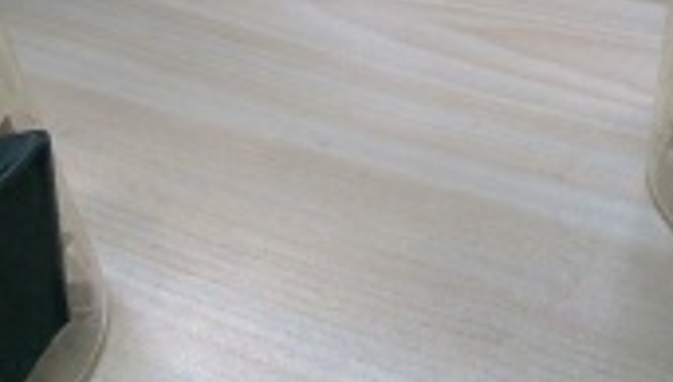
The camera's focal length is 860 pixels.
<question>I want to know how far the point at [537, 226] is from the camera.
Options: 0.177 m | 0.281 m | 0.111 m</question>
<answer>0.177 m</answer>
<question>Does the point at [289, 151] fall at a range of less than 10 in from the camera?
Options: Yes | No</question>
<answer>Yes</answer>
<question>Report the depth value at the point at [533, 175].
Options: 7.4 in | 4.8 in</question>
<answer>7.4 in</answer>
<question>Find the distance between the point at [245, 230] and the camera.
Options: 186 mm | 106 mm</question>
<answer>186 mm</answer>
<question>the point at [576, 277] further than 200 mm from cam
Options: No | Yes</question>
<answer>No</answer>
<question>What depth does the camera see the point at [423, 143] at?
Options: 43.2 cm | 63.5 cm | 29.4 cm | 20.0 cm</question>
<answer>20.0 cm</answer>
